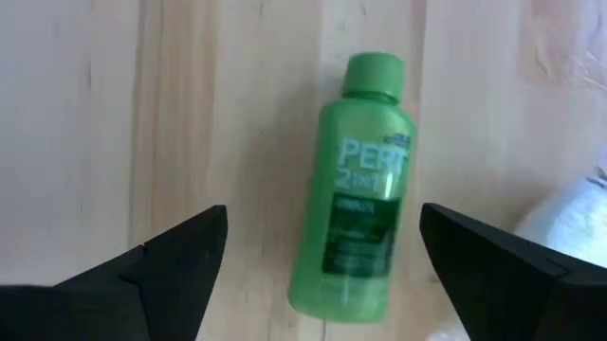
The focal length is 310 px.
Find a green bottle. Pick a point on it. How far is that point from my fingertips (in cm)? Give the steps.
Where the fingertips would meet: pixel (332, 223), depth ≈ 10.9 cm
Green bottle: pixel (358, 186), depth ≈ 10.6 cm
Forward = object depth - fingertip depth = 10.6 - 10.9 = -0.3 cm
Right of the fingertips ≈ 0.9 cm
Down from the fingertips ≈ -1.3 cm
Total distance = √(forward² + right² + down²) = √((-0.3)² + 0.9² + (-1.3)²) = 1.6 cm
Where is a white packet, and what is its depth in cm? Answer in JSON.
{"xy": [569, 213], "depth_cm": 10.7}
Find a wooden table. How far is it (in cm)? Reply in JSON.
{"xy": [190, 113], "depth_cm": 12.9}
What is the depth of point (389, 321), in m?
0.134
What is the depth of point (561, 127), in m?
0.140
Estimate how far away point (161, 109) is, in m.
0.128
